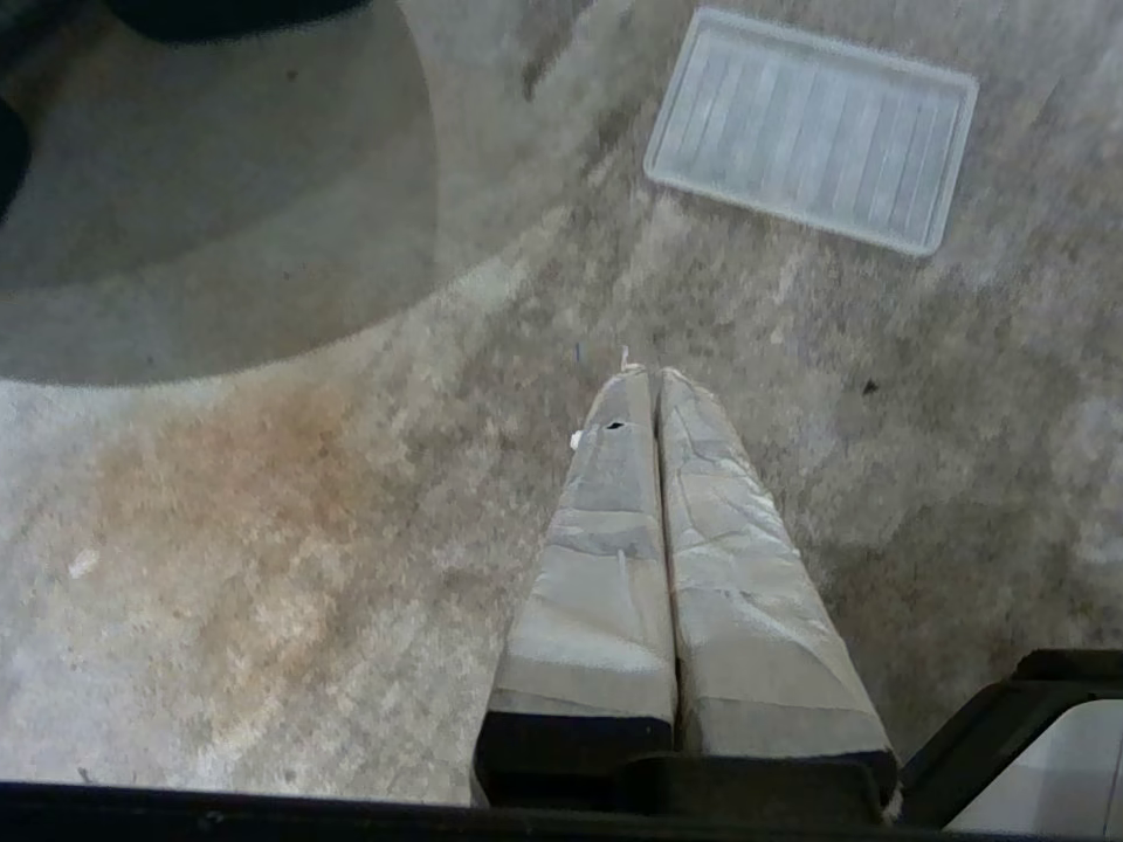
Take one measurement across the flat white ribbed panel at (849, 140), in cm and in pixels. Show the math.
Physical size ≈ 27.4 cm
Endpoints: (666, 91), (959, 170)
Size in the image = √((959 - 666)² + (170 - 91)²) = 303 px
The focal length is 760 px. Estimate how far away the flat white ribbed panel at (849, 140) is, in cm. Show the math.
Depth = focal length · physical size / size in the image = 760 · 27.4 / 303 = 68.7 cm
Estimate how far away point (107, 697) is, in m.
0.617
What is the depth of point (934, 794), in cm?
38.0
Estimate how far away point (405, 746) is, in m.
0.601
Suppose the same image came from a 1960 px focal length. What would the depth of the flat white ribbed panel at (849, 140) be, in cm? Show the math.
Depth = focal length · physical size / size in the image = 1960 · 27.4 / 303 = 177.2 cm
